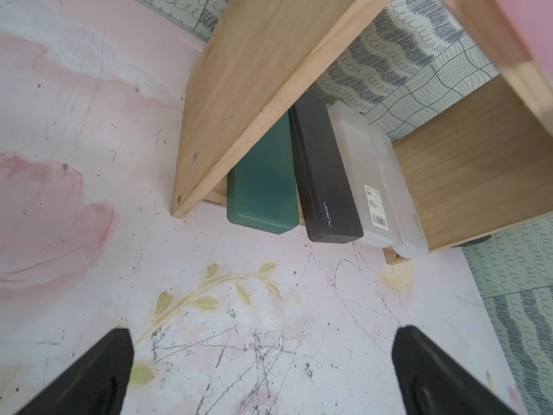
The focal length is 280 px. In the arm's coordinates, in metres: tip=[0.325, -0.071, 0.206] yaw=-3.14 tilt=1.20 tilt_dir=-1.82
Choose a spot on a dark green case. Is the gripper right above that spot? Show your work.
Dark green case: at (262, 184)
Spot straight below the gripper: (134, 384)
Gap right in the picture: about 0.055 m
Gap up in the picture: about 0.145 m
Picture right, in the arm's axes = (cos(yaw), sin(yaw)) = (cos(-3.14), sin(-3.14)) = (-1.000, -0.002)
Picture up, in the arm's axes = (-sin(yaw), cos(yaw)) = (0.002, -1.000)
Move = gap right * picture right + gap up * picture up = 0.055 * (-1.000, -0.002) + 0.145 * (0.002, -1.000) = (-0.055, -0.145) m
Target = tip + move = (0.325, -0.071) + (-0.055, -0.145) = (0.270, -0.216) m
Distance to move = sqrt((-0.055)^2 + (-0.145)^2) = 0.155 m
Lined up (within 0.02 m)? 0.155 >= 0.02, so no
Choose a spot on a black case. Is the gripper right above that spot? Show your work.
Black case: at (326, 184)
Spot straight below the gripper: (134, 384)
Gap right in the picture: about 0.144 m
Gap up in the picture: about 0.182 m
Picture right, in the arm's axes = (cos(yaw), sin(yaw)) = (cos(-3.14), sin(-3.14)) = (-1.000, -0.002)
Picture up, in the arm's axes = (-sin(yaw), cos(yaw)) = (0.002, -1.000)
Move = gap right * picture right + gap up * picture up = 0.144 * (-1.000, -0.002) + 0.182 * (0.002, -1.000) = (-0.144, -0.182) m
Target = tip + move = (0.325, -0.071) + (-0.144, -0.182) = (0.181, -0.253) m
Distance to move = sqrt((-0.144)^2 + (-0.182)^2) = 0.232 m
Lined up (within 0.02 m)? 0.232 >= 0.02, so no
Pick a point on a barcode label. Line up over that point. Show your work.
Barcode label: at (377, 211)
Spot straight below the gripper: (134, 384)
Gap right in the picture: about 0.237 m
Gap up in the picture: about 0.181 m
Picture right, in the arm's axes = (cos(yaw), sin(yaw)) = (cos(-3.14), sin(-3.14)) = (-1.000, -0.002)
Picture up, in the arm's axes = (-sin(yaw), cos(yaw)) = (0.002, -1.000)
Move = gap right * picture right + gap up * picture up = 0.237 * (-1.000, -0.002) + 0.181 * (0.002, -1.000) = (-0.237, -0.181) m
Target = tip + move = (0.325, -0.071) + (-0.237, -0.181) = (0.088, -0.252) m
Distance to move = sqrt((-0.237)^2 + (-0.181)^2) = 0.298 m
Lined up to begin with (within 0.02 m)? 0.298 >= 0.02, so no
